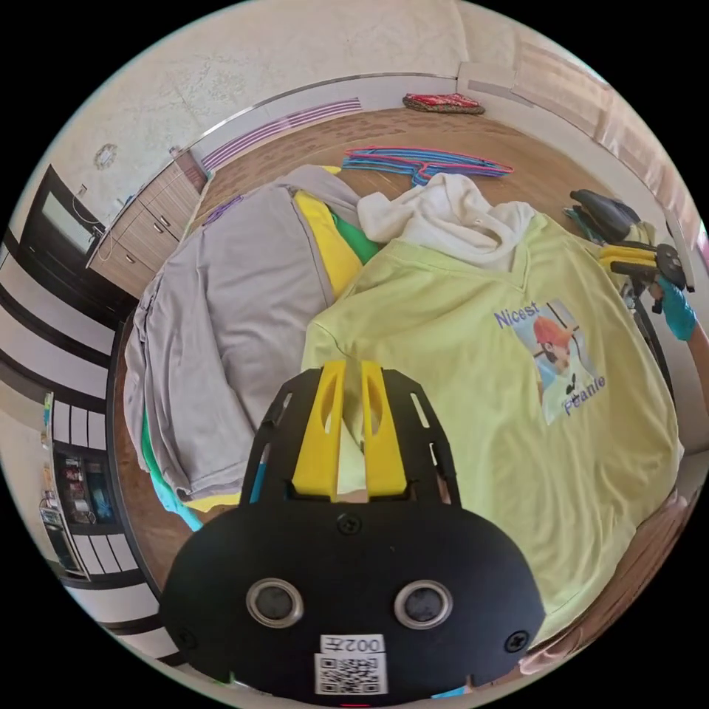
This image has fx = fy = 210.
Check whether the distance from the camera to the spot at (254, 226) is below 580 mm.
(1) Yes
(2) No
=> (1)
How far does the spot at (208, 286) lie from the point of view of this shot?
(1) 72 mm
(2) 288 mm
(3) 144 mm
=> (2)
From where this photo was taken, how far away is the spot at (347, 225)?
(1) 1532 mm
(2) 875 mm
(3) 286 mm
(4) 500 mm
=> (3)
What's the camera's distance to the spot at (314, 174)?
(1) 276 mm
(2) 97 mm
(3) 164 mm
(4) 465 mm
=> (1)
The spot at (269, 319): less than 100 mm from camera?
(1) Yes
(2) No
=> (2)
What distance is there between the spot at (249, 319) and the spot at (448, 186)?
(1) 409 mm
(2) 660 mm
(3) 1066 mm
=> (1)
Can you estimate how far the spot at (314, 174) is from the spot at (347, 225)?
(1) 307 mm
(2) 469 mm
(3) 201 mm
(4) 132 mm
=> (4)
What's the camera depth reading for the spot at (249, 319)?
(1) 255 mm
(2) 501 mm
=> (1)
